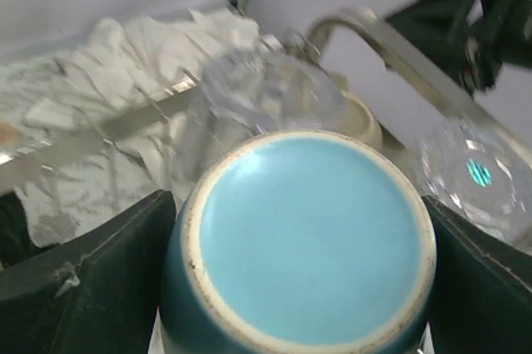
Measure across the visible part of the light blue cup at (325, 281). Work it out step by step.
Physical size ≈ 6.1 cm
Endpoints: (164, 281), (432, 281)
Apparent size = 432 - 164 = 268 px
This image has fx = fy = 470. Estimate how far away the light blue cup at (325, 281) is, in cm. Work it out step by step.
Distance = focal length × physical size / apparent size = 470 × 6.1 / 268 = 10.7 cm
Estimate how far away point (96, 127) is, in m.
0.250
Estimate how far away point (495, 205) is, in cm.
22.6
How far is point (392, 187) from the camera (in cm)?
11.6
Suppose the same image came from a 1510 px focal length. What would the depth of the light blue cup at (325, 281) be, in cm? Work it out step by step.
Distance = focal length × physical size / apparent size = 1510 × 6.1 / 268 = 34.4 cm
